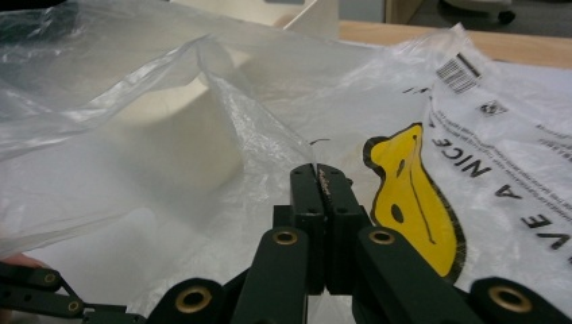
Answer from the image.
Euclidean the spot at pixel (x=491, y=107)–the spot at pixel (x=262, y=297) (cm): 28.6
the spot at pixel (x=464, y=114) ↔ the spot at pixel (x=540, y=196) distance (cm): 9.0
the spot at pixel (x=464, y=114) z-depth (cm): 25.9
